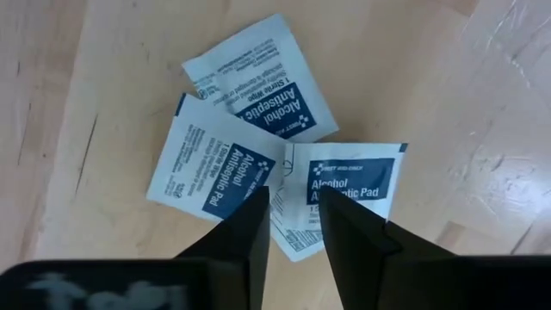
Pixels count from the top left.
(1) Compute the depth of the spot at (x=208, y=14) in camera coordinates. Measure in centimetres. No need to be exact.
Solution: 10
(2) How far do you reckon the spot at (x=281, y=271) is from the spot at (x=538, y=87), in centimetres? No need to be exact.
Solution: 14
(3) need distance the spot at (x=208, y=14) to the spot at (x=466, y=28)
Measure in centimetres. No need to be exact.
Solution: 10
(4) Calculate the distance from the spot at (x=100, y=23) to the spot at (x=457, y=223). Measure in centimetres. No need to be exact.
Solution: 18
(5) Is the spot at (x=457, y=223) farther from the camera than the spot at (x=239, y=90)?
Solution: yes
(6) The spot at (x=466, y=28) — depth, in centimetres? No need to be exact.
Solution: 11
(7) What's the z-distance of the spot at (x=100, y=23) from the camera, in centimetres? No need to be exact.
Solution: 10
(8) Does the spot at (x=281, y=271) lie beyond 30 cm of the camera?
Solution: no
